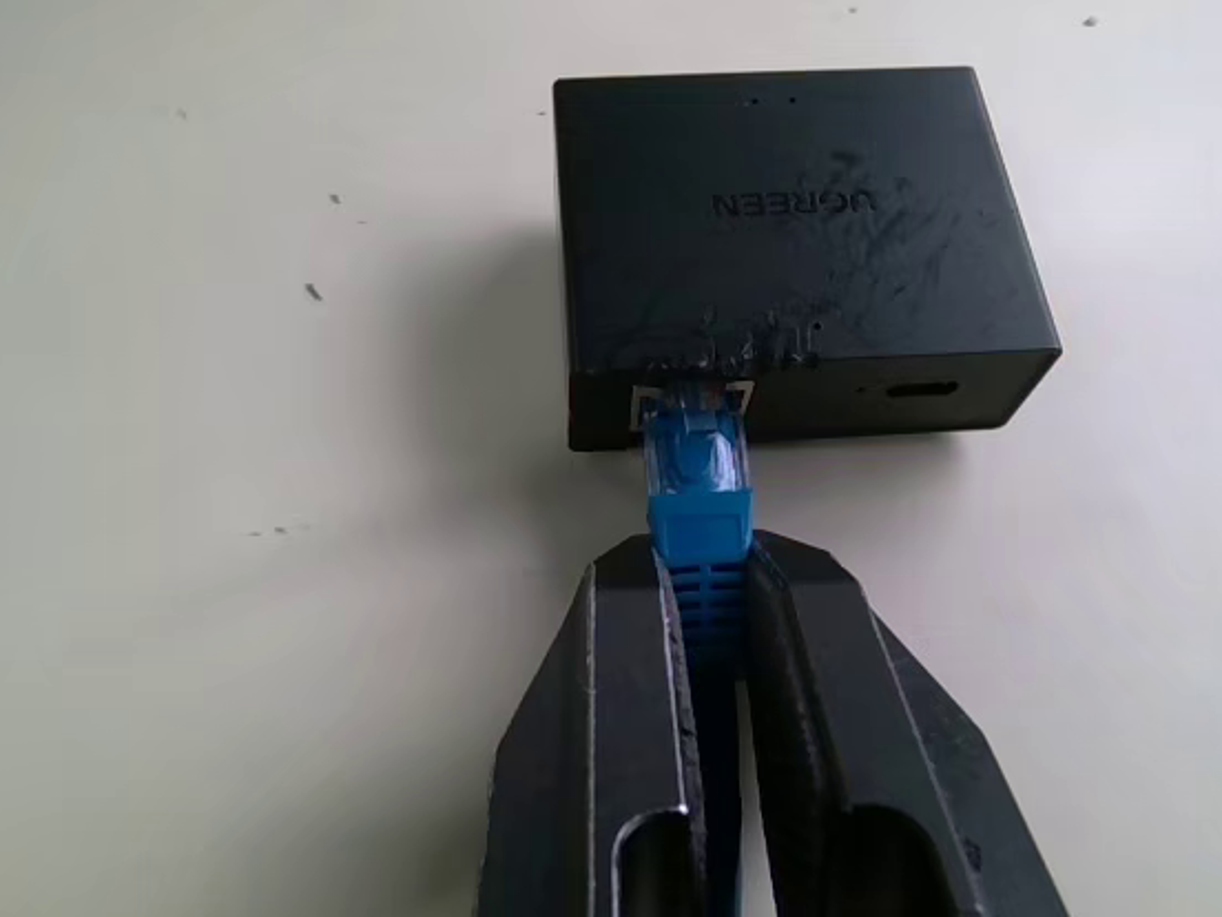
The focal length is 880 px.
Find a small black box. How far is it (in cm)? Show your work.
Position in the image: (802, 233)
Edges: (564, 265), (1026, 245)
Apparent size = sqrt((1026 - 564)**2 + (265 - 245)**2) = 462 px
Real size ~ 5.3 cm
Depth = focal length * real size / apparent size = 880 * 5.3 / 462 = 10.1 cm
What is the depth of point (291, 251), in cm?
12.7
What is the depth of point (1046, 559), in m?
0.111
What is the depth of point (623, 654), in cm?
7.2
